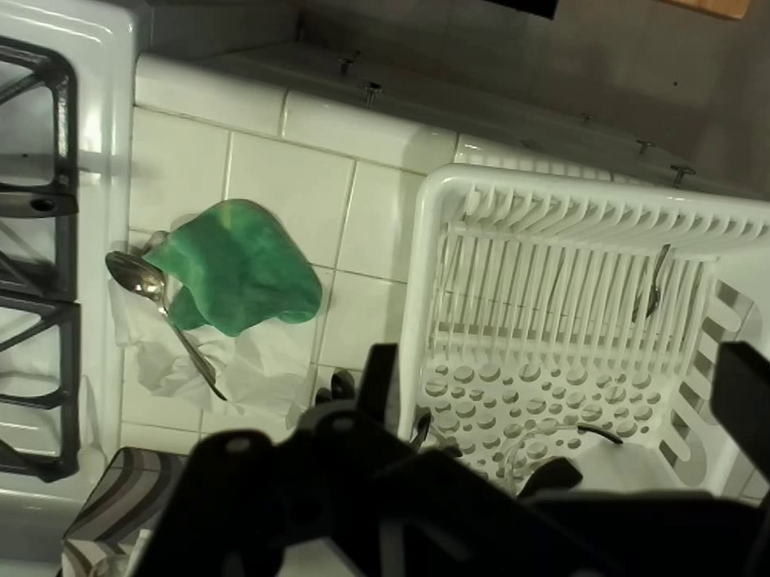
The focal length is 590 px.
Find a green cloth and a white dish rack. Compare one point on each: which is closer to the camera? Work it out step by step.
Green cloth: pixel (230, 253), depth ≈ 55.5 cm
White dish rack: pixel (540, 355), depth ≈ 62.9 cm
Comparison: 55.5 < 62.9
Closer to the camera: green cloth
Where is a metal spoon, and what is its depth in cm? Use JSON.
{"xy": [137, 275], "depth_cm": 55.1}
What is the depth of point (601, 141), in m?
0.86
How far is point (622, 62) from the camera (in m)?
1.44
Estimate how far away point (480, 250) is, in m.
0.58
